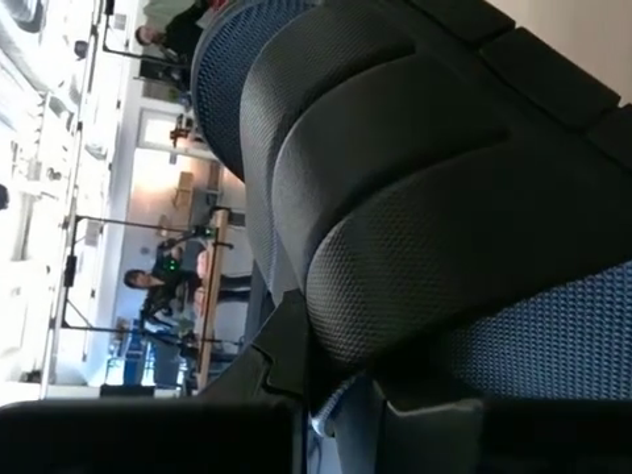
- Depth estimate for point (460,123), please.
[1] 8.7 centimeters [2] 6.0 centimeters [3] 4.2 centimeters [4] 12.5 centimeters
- [1] 8.7 centimeters
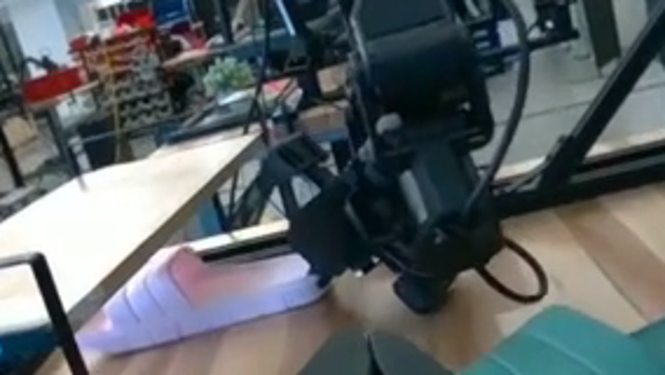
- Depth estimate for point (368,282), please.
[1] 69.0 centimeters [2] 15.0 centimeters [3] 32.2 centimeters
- [1] 69.0 centimeters
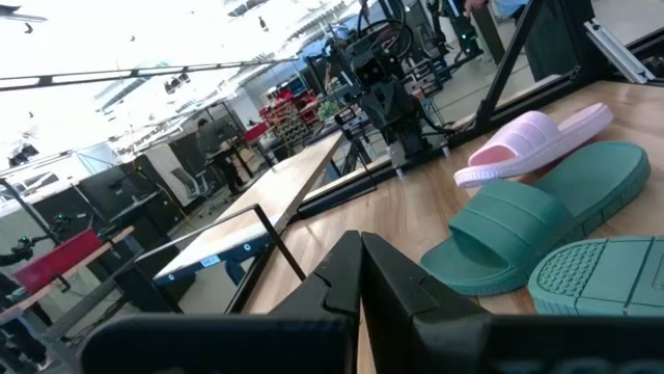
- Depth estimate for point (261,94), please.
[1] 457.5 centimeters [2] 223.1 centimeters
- [1] 457.5 centimeters
